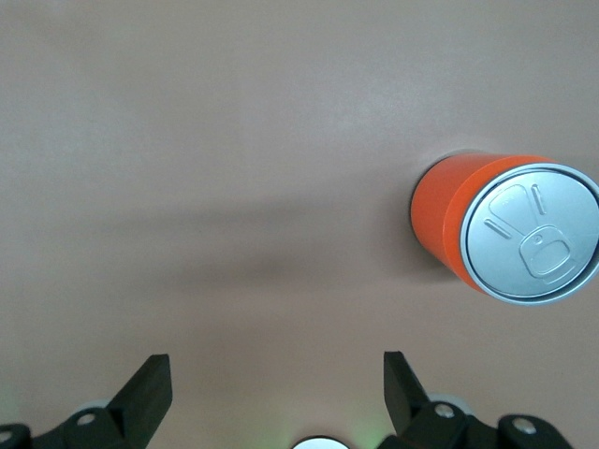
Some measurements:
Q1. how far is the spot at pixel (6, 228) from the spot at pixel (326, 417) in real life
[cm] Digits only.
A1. 70.1

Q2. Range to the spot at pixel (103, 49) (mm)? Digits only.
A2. 588

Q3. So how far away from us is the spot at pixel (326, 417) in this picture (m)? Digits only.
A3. 0.705

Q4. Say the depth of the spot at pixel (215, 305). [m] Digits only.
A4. 0.670

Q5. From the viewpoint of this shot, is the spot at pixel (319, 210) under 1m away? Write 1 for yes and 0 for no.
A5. 1

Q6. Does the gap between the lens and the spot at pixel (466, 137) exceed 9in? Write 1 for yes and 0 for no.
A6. 1

